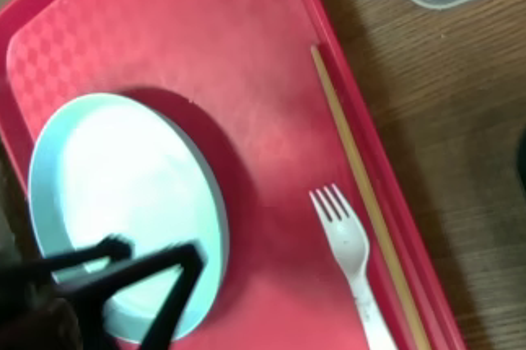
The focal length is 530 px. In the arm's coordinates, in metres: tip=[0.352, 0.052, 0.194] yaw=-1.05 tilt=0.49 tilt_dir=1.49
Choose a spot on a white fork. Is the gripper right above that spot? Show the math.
White fork: pixel (346, 233)
Spot straight below the gripper: (489, 144)
Gap right in the picture ≈ -0.079 m
Gap up in the picture ≈ -0.059 m
Picture right, in the arm's axes = (cos(yaw), sin(yaw)) = (cos(-1.05), sin(-1.05)) = (0.498, -0.867)
Picture up, in the arm's axes = (-sin(yaw), cos(yaw)) = (0.867, 0.498)
Move = gap right · picture right + gap up · picture up = -0.079 · (0.498, -0.867) + (-0.059) · (0.867, 0.498) = (-0.090, 0.039) m
New position = tip + move = (0.352, 0.052) + (-0.090, 0.039) = (0.262, 0.091) m
Distance to move = √((-0.090)² + 0.039²) = 0.098 m
Lined up (within 0.02 m)? 0.098 ≥ 0.02, so no
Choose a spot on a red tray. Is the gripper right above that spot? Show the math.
Red tray: pixel (171, 18)
Spot straight below the gripper: (489, 144)
Gap right in the picture ≈ -0.208 m
Gap up in the picture ≈ 0.068 m
Picture right, in the arm's axes = (cos(yaw), sin(yaw)) = (cos(-1.05), sin(-1.05)) = (0.498, -0.867)
Picture up, in the arm's axes = (-sin(yaw), cos(yaw)) = (0.867, 0.498)
Move = gap right · picture right + gap up · picture up = -0.208 · (0.498, -0.867) + 0.068 · (0.867, 0.498) = (-0.045, 0.214) m
New position = tip + move = (0.352, 0.052) + (-0.045, 0.214) = (0.307, 0.266) m
Distance to move = √((-0.045)² + 0.214²) = 0.219 m
Lined up (within 0.02 m)? 0.219 ≥ 0.02, so no
